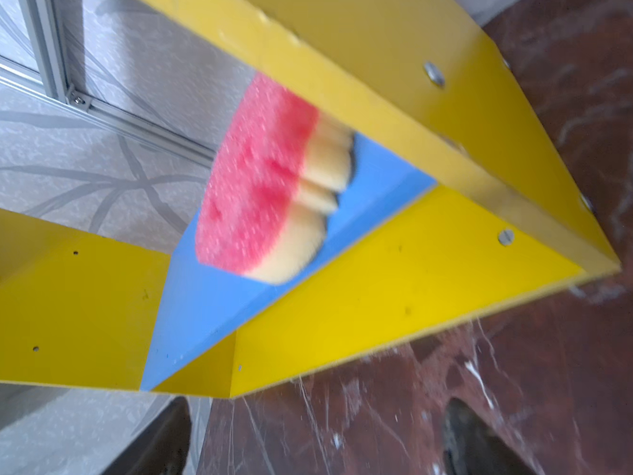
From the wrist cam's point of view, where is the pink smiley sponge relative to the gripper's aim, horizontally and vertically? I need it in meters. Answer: left by 0.009 metres, up by 0.054 metres
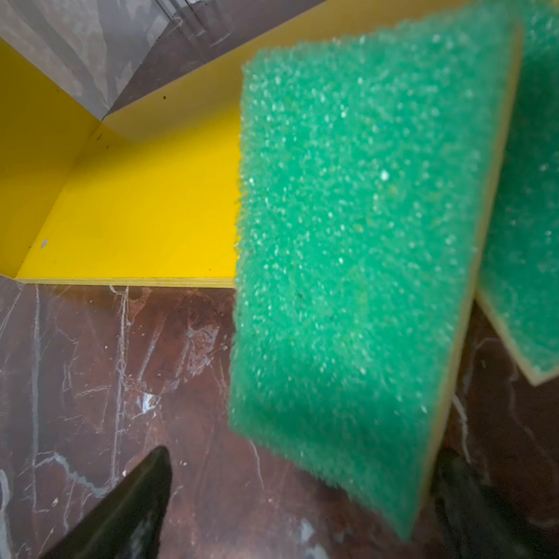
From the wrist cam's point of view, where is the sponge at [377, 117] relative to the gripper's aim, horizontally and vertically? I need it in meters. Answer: right by 0.023 metres, up by 0.086 metres
